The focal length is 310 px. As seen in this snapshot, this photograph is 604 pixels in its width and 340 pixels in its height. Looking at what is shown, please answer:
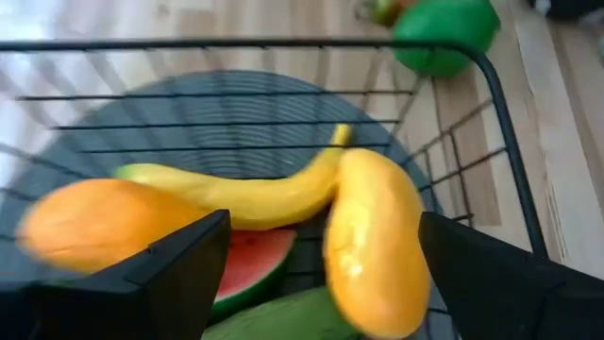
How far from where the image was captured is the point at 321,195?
213 mm

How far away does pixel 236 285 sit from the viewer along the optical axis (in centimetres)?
19.3

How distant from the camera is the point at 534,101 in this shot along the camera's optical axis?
0.284 meters

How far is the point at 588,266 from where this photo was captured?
0.240 m

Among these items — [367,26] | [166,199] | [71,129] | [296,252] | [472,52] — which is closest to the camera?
[472,52]

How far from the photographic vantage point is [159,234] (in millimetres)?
170

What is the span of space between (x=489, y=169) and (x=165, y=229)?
25.8cm

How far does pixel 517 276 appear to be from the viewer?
0.064 meters

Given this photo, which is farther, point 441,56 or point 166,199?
point 441,56

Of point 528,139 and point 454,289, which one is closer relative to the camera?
point 454,289

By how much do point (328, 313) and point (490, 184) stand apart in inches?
7.01

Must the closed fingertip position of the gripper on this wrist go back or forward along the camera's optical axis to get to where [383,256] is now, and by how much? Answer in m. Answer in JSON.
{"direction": "forward", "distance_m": 0.054}

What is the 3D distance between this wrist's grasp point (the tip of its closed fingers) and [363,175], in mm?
85

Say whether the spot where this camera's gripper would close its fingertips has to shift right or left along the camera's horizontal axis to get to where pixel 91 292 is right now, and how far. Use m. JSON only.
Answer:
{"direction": "left", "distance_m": 0.042}

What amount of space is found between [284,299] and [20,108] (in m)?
0.288

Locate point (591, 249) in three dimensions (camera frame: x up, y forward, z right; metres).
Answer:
(-0.062, 0.244, 0.232)

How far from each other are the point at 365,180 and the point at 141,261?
0.458 ft

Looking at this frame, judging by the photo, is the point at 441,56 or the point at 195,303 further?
the point at 441,56

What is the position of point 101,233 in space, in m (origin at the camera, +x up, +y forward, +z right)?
(-0.033, 0.162, -0.109)

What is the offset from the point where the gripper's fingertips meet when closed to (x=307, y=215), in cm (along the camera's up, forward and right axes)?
(-1.1, 10.7, -0.8)

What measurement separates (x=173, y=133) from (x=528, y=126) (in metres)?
0.320

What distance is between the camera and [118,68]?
286 millimetres

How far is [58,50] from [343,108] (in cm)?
20.1

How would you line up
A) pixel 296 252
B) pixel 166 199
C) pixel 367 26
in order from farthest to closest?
pixel 367 26
pixel 296 252
pixel 166 199

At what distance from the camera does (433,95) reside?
28.4 centimetres

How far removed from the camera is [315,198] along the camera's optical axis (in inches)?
8.36

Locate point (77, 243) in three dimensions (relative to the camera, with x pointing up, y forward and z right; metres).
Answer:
(-0.038, 0.162, -0.121)
